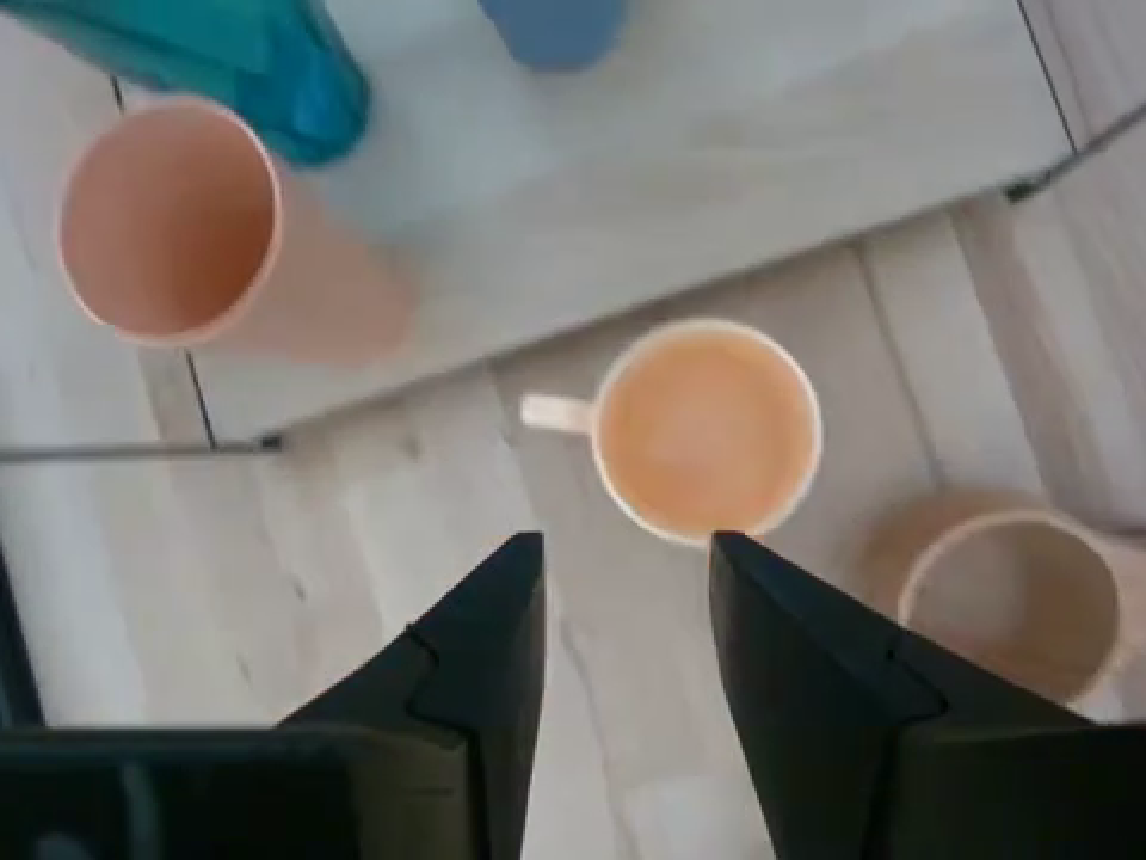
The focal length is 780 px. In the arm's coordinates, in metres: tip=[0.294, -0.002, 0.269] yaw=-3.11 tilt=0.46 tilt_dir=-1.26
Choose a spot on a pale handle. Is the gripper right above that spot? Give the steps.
Pale handle: pixel (550, 414)
Where the gripper would land: (656, 533)
Offset right in the image ≈ -0.043 m
Offset up in the image ≈ 0.047 m
Image right, in the arm's axes = (cos(yaw), sin(yaw)) = (cos(-3.11), sin(-3.11)) = (-1.000, -0.032)
Image up, in the arm's axes = (-sin(yaw), cos(yaw)) = (0.032, -1.000)
Move = offset right · image right + offset up · image up = -0.043 · (-1.000, -0.032) + 0.047 · (0.032, -1.000) = (0.045, -0.046) m
Goal = tip + move = (0.294, -0.002) + (0.045, -0.046) = (0.339, -0.048) m
Length of the move = √(0.045² + (-0.046)²) = 0.064 m
Lined up (within 0.02 m)? 0.064 ≥ 0.02, so no
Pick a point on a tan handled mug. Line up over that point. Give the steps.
Tan handled mug: pixel (1044, 596)
Where the gripper would land: (656, 533)
Offset right in the image ≈ 0.161 m
Offset up in the image ≈ -0.028 m
Image right, in the arm's axes = (cos(yaw), sin(yaw)) = (cos(-3.11), sin(-3.11)) = (-1.000, -0.032)
Image up, in the arm's axes = (-sin(yaw), cos(yaw)) = (0.032, -1.000)
Move = offset right · image right + offset up · image up = 0.161 · (-1.000, -0.032) + (-0.028) · (0.032, -1.000) = (-0.162, 0.023) m
Goal = tip + move = (0.294, -0.002) + (-0.162, 0.023) = (0.132, 0.021) m
Length of the move = √((-0.162)² + 0.023²) = 0.164 m
Lined up before the move (within 0.02 m)? 0.164 ≥ 0.02, so no
